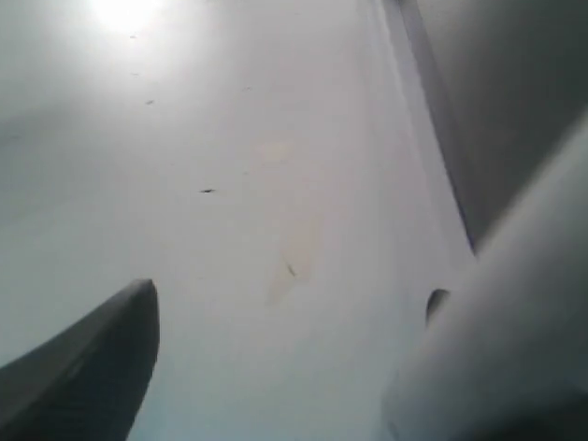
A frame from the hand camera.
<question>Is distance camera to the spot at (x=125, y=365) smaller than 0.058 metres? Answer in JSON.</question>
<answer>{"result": false}</answer>
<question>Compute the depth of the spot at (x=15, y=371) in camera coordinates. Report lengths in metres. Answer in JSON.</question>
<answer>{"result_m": 0.076}</answer>
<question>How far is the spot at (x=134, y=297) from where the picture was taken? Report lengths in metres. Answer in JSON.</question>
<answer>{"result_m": 0.105}</answer>
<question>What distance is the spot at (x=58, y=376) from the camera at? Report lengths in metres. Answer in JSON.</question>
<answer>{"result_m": 0.075}</answer>
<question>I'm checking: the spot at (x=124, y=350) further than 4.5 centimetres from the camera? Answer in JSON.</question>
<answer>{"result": true}</answer>
